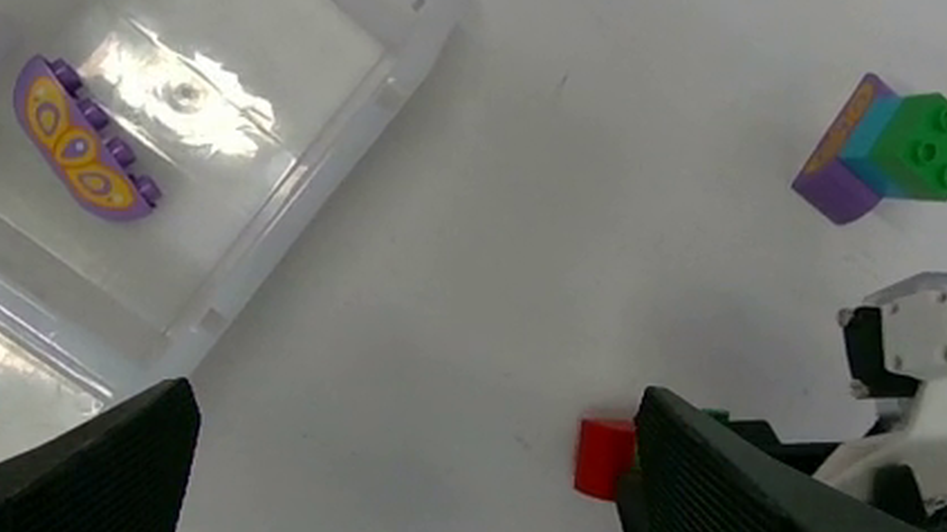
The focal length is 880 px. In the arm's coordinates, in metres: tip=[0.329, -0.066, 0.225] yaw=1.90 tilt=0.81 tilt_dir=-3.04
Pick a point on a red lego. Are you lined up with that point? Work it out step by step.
Red lego: at (609, 438)
Spot straight below the gripper: (316, 282)
Error right in the image ≈ 0.120 m
Error up in the image ≈ -0.065 m
Image right, in the arm's axes = (cos(yaw), sin(yaw)) = (cos(1.90), sin(1.90)) = (-0.323, 0.946)
Image up, in the arm's axes = (-sin(yaw), cos(yaw)) = (-0.946, -0.323)
Move = error right * image right + error up * image up = 0.120 * (-0.323, 0.946) + (-0.065) * (-0.946, -0.323) = (0.023, 0.135) m
Target = tip + move = (0.329, -0.066) + (0.023, 0.135) = (0.352, 0.069) m
Distance to move = sqrt(0.023^2 + 0.135^2) = 0.137 m
Lined up (within 0.02 m)? 0.137 >= 0.02, so no
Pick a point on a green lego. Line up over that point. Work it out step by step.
Green lego: at (927, 151)
Spot straight below the gripper: (316, 282)
Error right in the image ≈ 0.235 m
Error up in the image ≈ 0.056 m
Image right, in the arm's axes = (cos(yaw), sin(yaw)) = (cos(1.90), sin(1.90)) = (-0.323, 0.946)
Image up, in the arm's axes = (-sin(yaw), cos(yaw)) = (-0.946, -0.323)
Move = error right * image right + error up * image up = 0.235 * (-0.323, 0.946) + 0.056 * (-0.946, -0.323) = (-0.129, 0.204) m
Target = tip + move = (0.329, -0.066) + (-0.129, 0.204) = (0.200, 0.138) m
Distance to move = sqrt((-0.129)^2 + 0.204^2) = 0.241 m
Already lined up (within 0.02 m)? 0.241 >= 0.02, so no
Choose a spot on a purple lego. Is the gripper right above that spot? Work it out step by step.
Purple lego: at (63, 124)
Spot straight below the gripper: (316, 282)
Error right in the image ≈ -0.088 m
Error up in the image ≈ 0.059 m
Image right, in the arm's axes = (cos(yaw), sin(yaw)) = (cos(1.90), sin(1.90)) = (-0.323, 0.946)
Image up, in the arm's axes = (-sin(yaw), cos(yaw)) = (-0.946, -0.323)
Move = error right * image right + error up * image up = -0.088 * (-0.323, 0.946) + 0.059 * (-0.946, -0.323) = (-0.027, -0.102) m
Target = tip + move = (0.329, -0.066) + (-0.027, -0.102) = (0.302, -0.168) m
Distance to move = sqrt((-0.027)^2 + (-0.102)^2) = 0.106 m
Lined up (within 0.02 m)? 0.106 >= 0.02, so no
